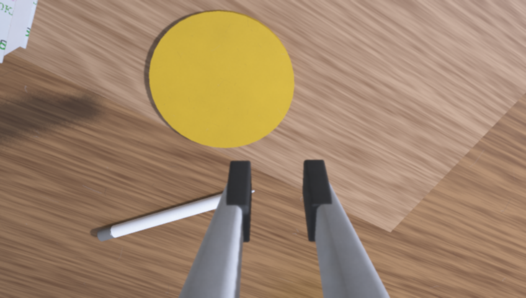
In the wrist view, how should the gripper be shifted to sit in line with the pen?
Options: right by 0.08 meters and down by 0.11 meters | left by 0.08 meters and up by 0.11 meters | left by 0.08 meters and down by 0.11 meters | right by 0.08 meters and up by 0.11 meters
left by 0.08 meters and down by 0.11 meters
Tell me the gap between the fingertips and the coaster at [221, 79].
Options: 0.05 meters | 0.11 meters
0.11 meters
you're the gripper. is the point at [435, 249] less than 0.44 meters from your fingertips?
Options: Yes | No
Yes
